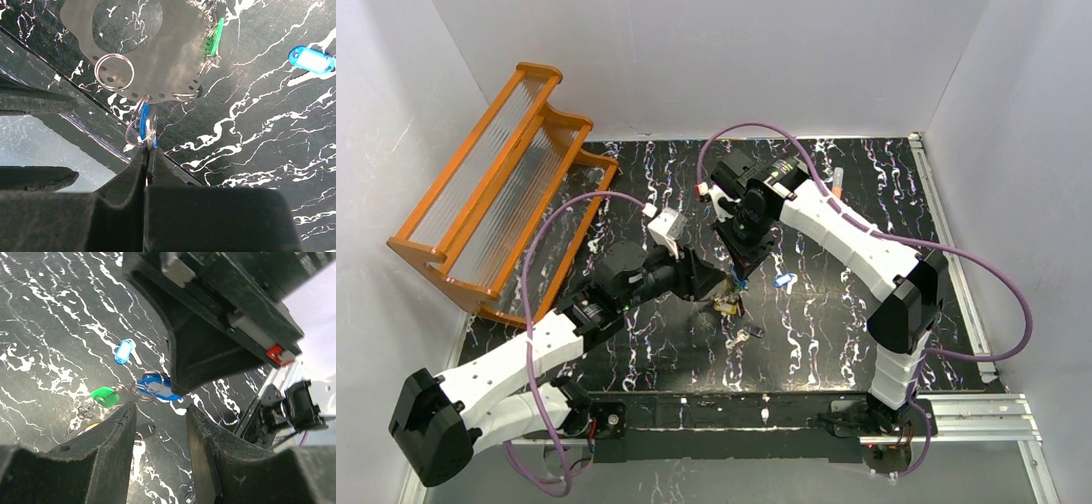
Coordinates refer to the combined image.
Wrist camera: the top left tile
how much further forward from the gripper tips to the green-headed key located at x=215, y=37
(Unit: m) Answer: About 0.169 meters along the axis.
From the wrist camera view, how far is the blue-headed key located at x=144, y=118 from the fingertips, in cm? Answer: Looks like 3.0 centimeters.
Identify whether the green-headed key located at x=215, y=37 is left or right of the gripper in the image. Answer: Right, judging by the image.
